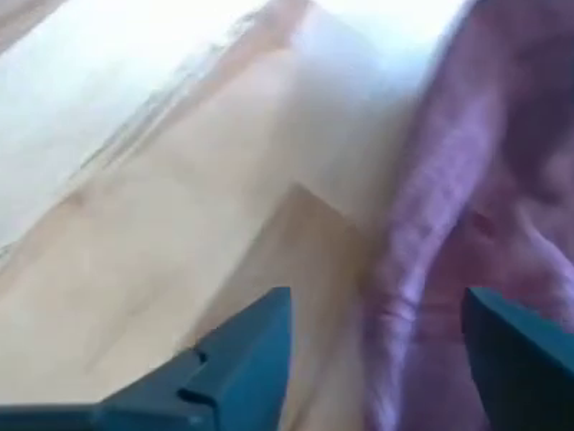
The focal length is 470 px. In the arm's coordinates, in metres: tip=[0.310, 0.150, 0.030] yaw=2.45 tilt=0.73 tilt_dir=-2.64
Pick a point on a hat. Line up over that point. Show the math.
Hat: at (563, 210)
Spot straight below the gripper: (336, 325)
Gap right in the image ≈ 0.086 m
Gap up in the image ≈ 0.045 m
Image right, in the arm's axes = (cos(yaw), sin(yaw)) = (cos(2.45), sin(2.45)) = (-0.770, 0.638)
Image up, in the arm's axes = (-sin(yaw), cos(yaw)) = (-0.638, -0.770)
Move = gap right × image right + gap up × image up = 0.086 × (-0.770, 0.638) + 0.045 × (-0.638, -0.770) = (-0.095, 0.020) m
Target = tip + move = (0.310, 0.150) + (-0.095, 0.020) = (0.215, 0.170) m
Length of the move = √((-0.095)² + 0.020²) = 0.097 m
Already lined up (within 0.02 m)? 0.097 ≥ 0.02, so no
